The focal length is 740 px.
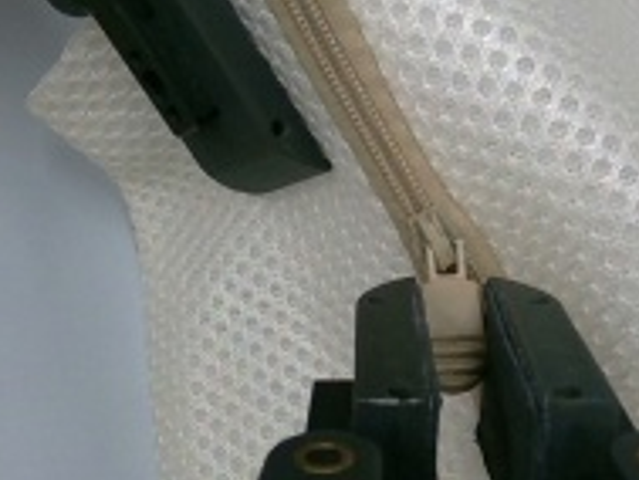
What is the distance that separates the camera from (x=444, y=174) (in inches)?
4.04

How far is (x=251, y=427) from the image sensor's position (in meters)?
0.135

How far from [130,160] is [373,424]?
107 mm

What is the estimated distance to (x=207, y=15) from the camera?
0.429 feet

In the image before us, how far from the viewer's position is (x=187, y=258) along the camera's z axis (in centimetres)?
15.9

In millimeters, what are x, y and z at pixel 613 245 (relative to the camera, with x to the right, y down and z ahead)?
(46, 1, 111)

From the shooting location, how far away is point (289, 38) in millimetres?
111

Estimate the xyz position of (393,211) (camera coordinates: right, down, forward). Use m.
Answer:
(0.010, -0.004, 0.101)

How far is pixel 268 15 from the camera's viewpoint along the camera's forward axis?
12.2 centimetres

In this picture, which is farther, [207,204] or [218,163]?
[207,204]

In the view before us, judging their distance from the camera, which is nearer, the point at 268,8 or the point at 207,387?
the point at 268,8

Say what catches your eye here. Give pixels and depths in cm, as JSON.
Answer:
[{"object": "zipper", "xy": [349, 76], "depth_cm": 10.4}]

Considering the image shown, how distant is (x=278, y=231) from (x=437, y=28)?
0.047m

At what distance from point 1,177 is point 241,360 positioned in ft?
0.270

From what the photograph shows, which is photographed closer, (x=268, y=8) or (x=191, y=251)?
(x=268, y=8)

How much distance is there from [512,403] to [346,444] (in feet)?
0.069

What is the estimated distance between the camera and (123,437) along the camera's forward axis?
0.514ft

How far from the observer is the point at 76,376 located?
0.533ft
